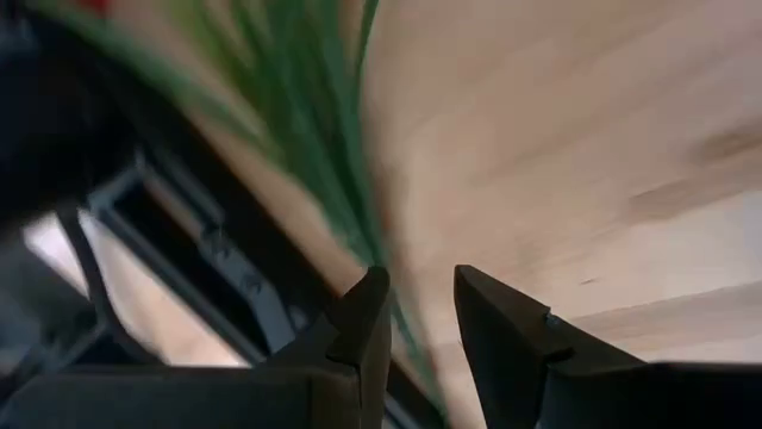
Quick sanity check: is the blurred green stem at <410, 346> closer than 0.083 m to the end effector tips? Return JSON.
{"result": false}
